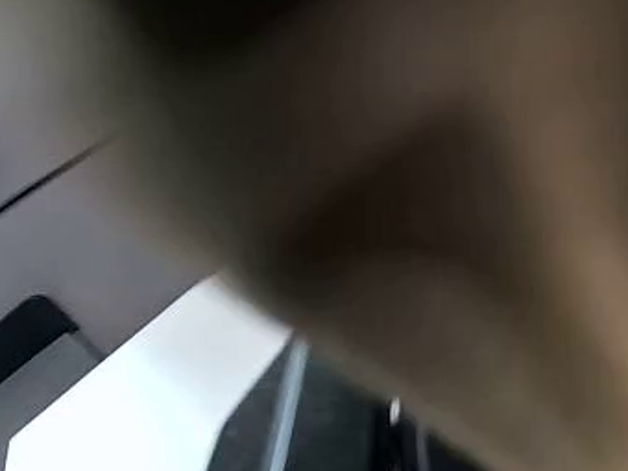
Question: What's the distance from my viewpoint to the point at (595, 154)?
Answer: Roughly 0.058 metres.

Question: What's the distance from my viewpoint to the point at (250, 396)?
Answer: Roughly 0.070 metres.

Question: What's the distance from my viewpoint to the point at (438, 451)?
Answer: Roughly 0.061 metres.

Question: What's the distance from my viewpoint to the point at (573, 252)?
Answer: Roughly 0.057 metres.

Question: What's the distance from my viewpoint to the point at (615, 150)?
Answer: Roughly 0.058 metres.

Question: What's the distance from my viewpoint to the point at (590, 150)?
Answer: Roughly 0.057 metres.

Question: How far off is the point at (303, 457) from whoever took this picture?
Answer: Roughly 0.061 metres.

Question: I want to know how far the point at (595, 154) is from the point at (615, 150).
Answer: Roughly 0.003 metres.

